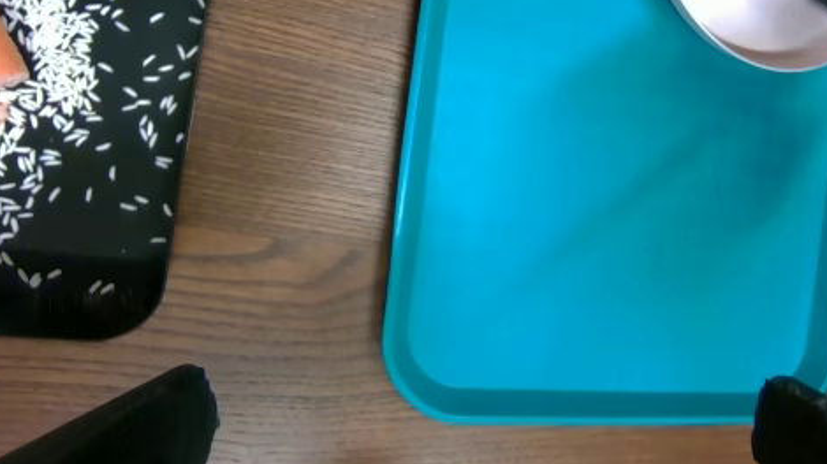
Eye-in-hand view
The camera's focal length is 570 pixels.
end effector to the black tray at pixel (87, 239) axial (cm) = 15.3
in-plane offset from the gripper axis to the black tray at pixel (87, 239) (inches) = 7.2 left, 2.4 down
